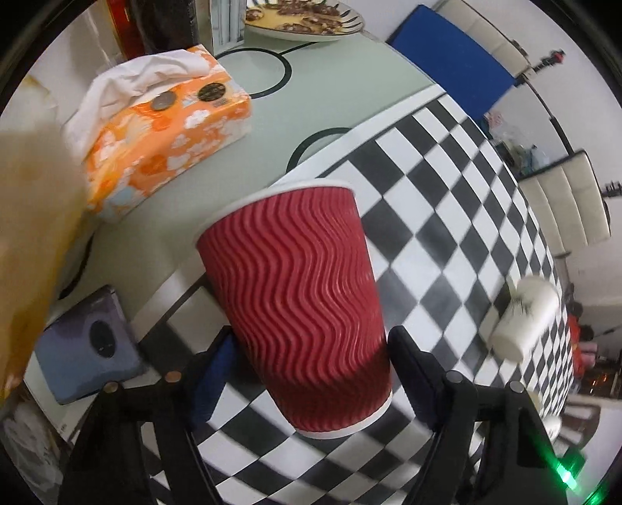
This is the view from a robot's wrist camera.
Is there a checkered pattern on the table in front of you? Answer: Yes, a black-and-white one.
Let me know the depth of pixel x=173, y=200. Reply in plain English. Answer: It's about 6.4 in away.
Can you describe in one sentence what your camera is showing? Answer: Between my gripper's black jaws is a red cup with a wavy texture, above a table with a black-and-white checkered surface, with a tissue pack, a phone, a plate and a white cup around it and chairs in the background.
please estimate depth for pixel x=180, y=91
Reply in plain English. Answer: The depth is 4.6 in.
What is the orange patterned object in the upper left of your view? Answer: A pack of tissues.
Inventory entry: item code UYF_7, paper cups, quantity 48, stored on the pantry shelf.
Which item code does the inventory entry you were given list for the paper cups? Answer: UYF_7
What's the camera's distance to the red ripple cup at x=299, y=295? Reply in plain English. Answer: 3.3 in from the camera.
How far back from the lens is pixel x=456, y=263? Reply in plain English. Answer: Depth: 8.5 in.
